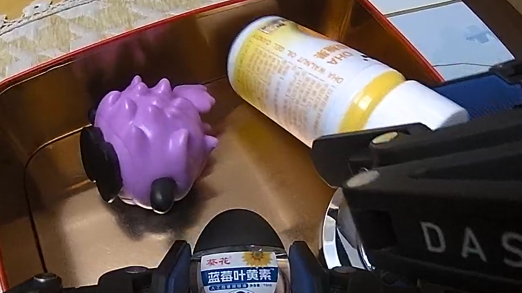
Would a 8 centimeters slot accommodate the purple spiky toy widthwise? Reply YES or NO.
Answer: YES
Quick one: depth of the purple spiky toy?
Answer: 15.0 centimeters
